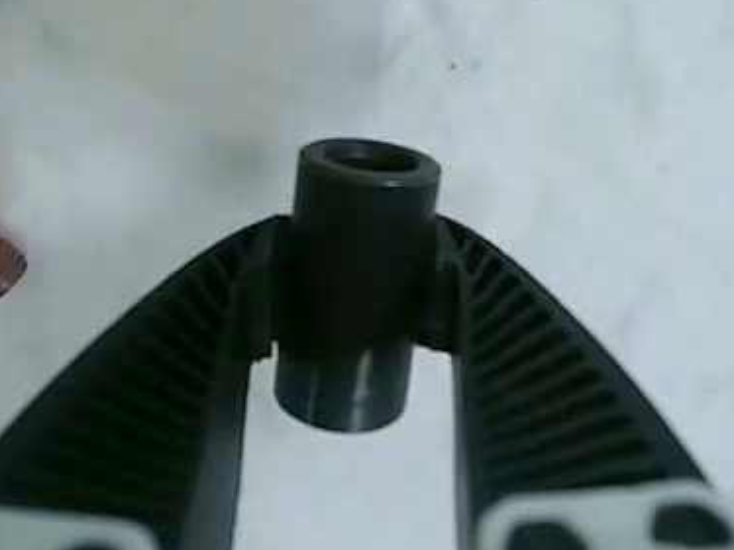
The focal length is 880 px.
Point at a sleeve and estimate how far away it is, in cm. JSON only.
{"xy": [358, 313], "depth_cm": 12.1}
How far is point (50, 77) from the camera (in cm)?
14.7
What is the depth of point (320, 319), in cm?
12.2
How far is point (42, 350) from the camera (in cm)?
16.1
